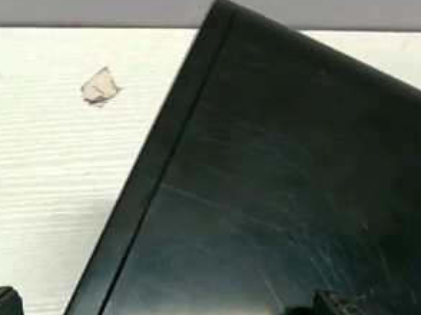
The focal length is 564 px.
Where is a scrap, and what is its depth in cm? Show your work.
Location: (99, 84)
Edge pixels: (83, 101), (113, 78)
Apparent span = √((113 - 83)² + (101 - 78)²) = 38 px
Real span ≈ 2.6 cm
Distance = focal length × real span / apparent span = 564 × 2.6 / 38 = 38.6 cm
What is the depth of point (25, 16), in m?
0.37
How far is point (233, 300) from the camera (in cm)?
14.2
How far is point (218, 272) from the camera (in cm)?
14.3
